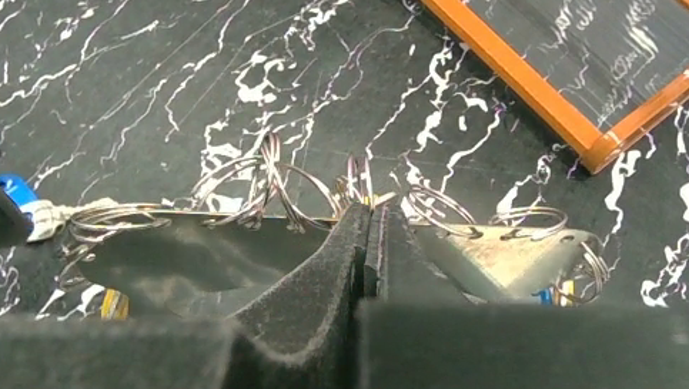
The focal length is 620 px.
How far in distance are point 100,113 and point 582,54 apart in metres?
0.335

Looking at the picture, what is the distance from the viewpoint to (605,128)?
407 millimetres

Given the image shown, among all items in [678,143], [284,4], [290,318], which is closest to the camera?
[290,318]

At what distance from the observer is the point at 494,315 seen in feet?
0.111

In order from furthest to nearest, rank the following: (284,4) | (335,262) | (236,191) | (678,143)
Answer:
(284,4)
(678,143)
(236,191)
(335,262)

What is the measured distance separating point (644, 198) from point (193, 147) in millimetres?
292

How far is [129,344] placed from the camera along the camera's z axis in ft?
0.115

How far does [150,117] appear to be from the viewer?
1.327 feet

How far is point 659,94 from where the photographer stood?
0.375 m

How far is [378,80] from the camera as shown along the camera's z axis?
0.423 meters

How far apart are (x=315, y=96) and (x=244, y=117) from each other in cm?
4.9

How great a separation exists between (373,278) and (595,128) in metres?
0.330

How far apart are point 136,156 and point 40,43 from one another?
0.377ft

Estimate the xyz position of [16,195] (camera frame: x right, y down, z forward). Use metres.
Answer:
(-0.188, 0.000, 0.375)

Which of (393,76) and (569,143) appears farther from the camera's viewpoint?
(393,76)

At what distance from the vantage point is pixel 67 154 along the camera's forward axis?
391mm

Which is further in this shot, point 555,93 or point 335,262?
point 555,93

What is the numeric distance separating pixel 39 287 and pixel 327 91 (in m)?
0.204

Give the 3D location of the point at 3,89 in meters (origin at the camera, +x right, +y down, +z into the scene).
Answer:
(-0.217, -0.068, 0.411)

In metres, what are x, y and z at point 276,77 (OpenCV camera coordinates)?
(-0.046, -0.080, 0.421)

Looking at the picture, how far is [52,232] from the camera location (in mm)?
367

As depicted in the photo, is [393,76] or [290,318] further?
[393,76]

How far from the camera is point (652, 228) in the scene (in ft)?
1.245
